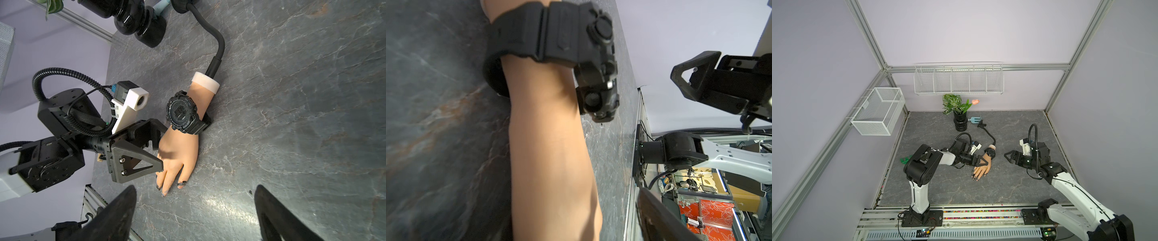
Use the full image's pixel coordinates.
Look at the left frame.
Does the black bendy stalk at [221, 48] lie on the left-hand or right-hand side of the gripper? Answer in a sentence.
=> The answer is right.
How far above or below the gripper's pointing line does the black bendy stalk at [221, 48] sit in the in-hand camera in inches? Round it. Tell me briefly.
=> 3 inches up relative to the gripper axis.
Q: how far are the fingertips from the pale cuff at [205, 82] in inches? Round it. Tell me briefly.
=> 7 inches, roughly.
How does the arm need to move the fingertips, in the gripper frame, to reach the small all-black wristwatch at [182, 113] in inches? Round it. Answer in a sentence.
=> Head 1 inch to the left, 0 inches up and 5 inches forward.
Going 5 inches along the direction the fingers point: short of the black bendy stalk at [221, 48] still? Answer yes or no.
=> yes
